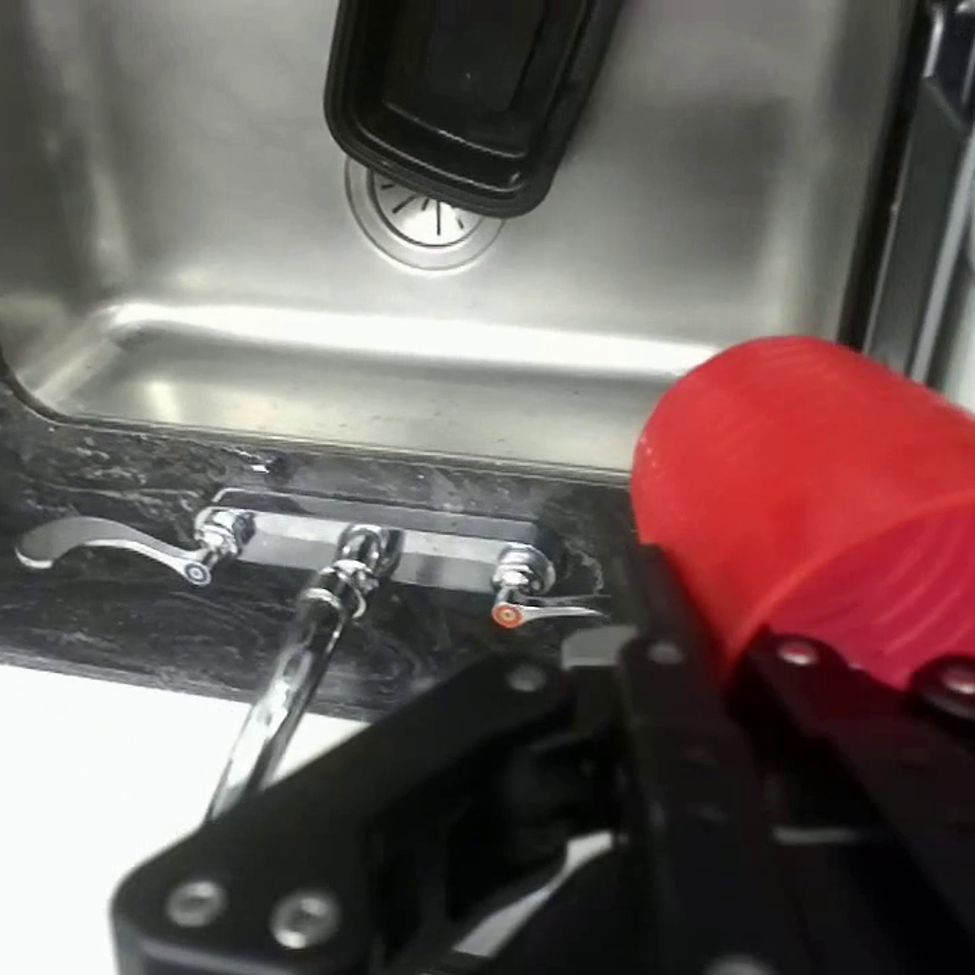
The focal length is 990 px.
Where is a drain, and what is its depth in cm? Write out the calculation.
Location: (432, 234)
Endpoints: (349, 200), (480, 254)
Size in the image = √((480 − 349)² + (254 − 200)²) = 142 px
True size ≈ 10.2 cm
Depth = focal length × true size ÷ size in the image = 990 × 10.2 ÷ 142 = 71.1 cm
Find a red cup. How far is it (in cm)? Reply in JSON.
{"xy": [865, 526], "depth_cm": 13.5}
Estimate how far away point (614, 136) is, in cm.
64.6
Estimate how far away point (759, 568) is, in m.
0.14
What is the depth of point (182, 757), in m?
0.76
